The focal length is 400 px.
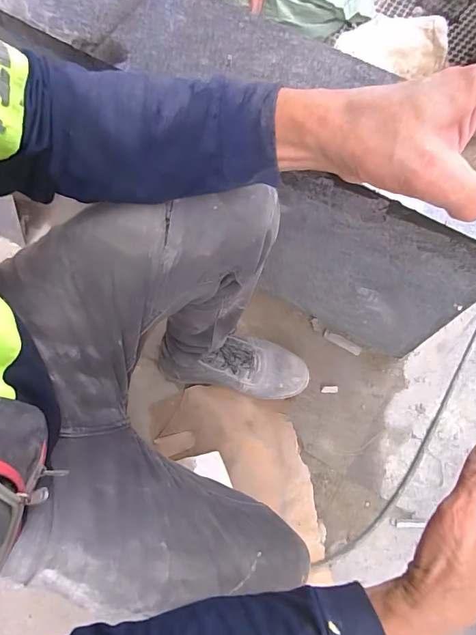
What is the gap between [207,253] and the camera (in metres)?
0.367

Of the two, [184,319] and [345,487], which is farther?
[345,487]

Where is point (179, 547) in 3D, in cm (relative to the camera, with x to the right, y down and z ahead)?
(-6.6, 26.0, 43.6)

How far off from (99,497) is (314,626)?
0.837 feet

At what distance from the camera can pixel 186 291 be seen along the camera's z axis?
40.9cm

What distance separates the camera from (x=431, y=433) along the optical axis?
759mm

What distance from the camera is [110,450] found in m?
0.433

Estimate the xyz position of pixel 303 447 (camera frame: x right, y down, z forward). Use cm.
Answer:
(12.9, 25.6, 75.7)

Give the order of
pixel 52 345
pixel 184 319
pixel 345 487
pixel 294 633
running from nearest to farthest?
pixel 294 633 < pixel 52 345 < pixel 184 319 < pixel 345 487

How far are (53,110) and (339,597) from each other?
41.6cm

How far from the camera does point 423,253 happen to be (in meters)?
0.497

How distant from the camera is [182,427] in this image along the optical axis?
0.774m

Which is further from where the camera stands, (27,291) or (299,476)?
(299,476)

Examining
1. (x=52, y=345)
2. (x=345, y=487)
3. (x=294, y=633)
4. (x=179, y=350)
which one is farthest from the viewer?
(x=345, y=487)

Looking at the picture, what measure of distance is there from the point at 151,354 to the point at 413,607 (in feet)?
2.181

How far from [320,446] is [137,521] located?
42.9 centimetres

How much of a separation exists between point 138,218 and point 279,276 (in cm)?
43.7

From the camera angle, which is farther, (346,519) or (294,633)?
(346,519)

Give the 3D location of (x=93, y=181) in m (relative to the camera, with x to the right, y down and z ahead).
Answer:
(-0.112, -0.105, 0.328)

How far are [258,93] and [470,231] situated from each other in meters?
0.300

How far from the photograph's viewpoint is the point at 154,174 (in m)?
0.312

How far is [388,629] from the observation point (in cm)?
25.8

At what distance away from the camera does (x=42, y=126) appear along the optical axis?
0.302 meters
